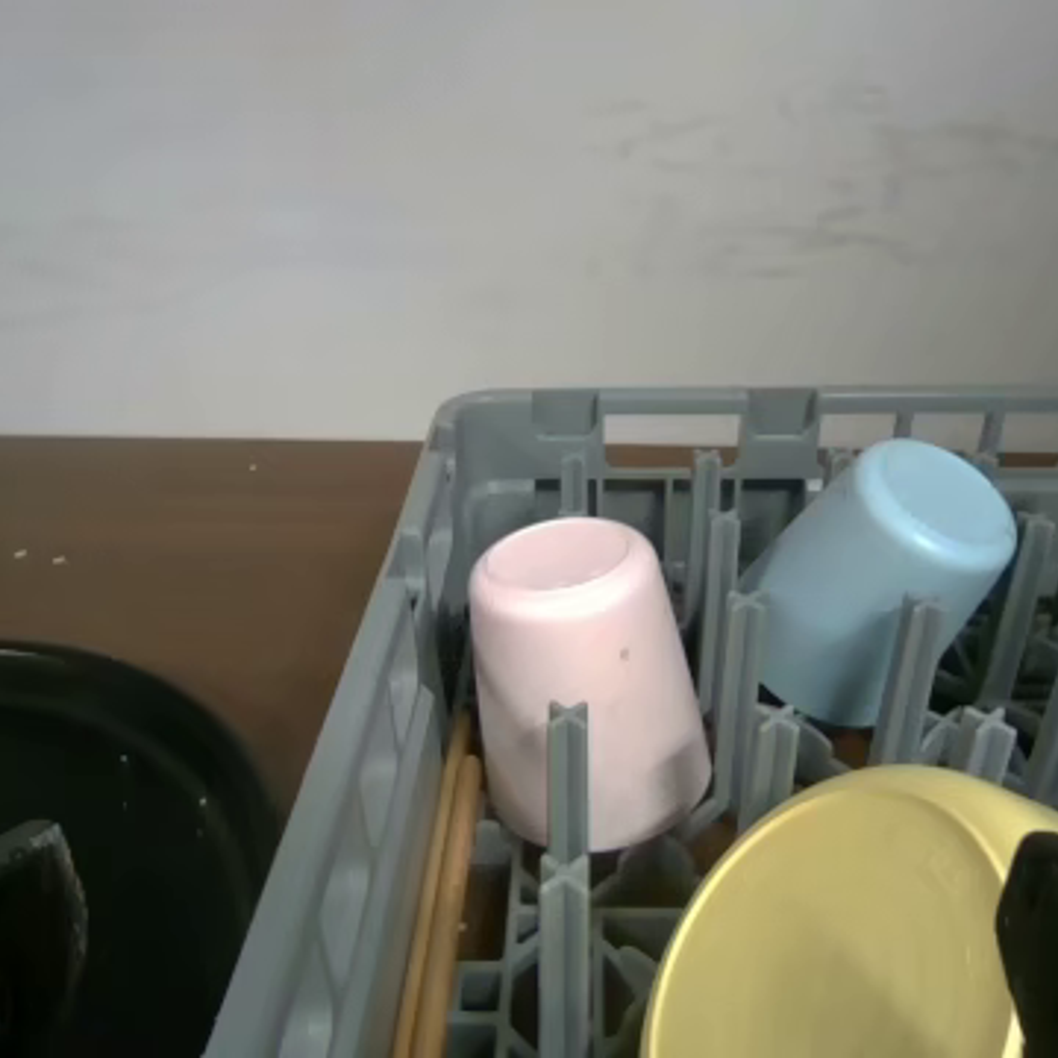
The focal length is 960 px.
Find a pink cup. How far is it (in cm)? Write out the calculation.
Position in the image: (583, 677)
Opposite edges: (549, 520), (615, 851)
Span in the image = √((615 - 549)² + (851 - 520)²) = 338 px
True span ≈ 10.3 cm
Distance from the camera = focal length · true span / span in the image = 960 · 10.3 / 338 = 29.3 cm
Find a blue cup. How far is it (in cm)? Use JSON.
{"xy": [886, 574], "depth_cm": 30.3}
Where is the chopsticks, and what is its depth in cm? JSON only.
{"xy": [448, 880], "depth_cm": 28.5}
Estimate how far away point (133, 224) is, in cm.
59.9
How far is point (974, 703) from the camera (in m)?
0.367
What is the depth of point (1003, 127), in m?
0.525
